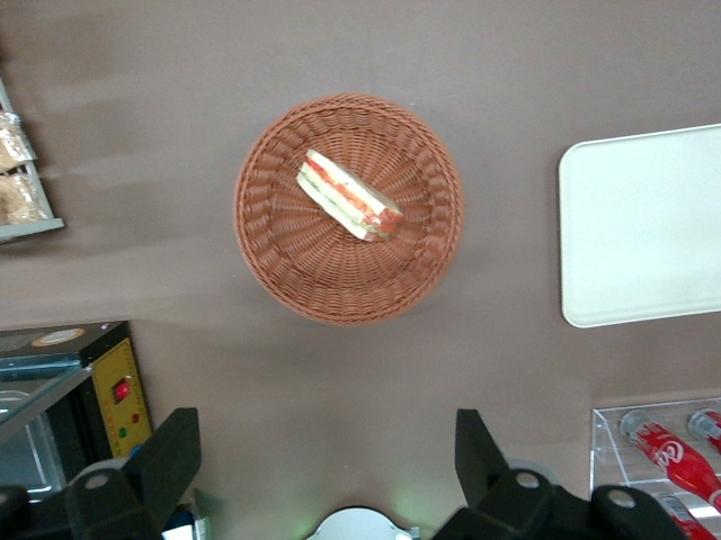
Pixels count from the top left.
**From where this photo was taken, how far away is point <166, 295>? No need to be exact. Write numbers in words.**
sixty-four centimetres

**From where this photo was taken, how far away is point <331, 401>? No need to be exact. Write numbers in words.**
sixty-eight centimetres

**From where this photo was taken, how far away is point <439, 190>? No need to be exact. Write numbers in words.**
fifty-seven centimetres

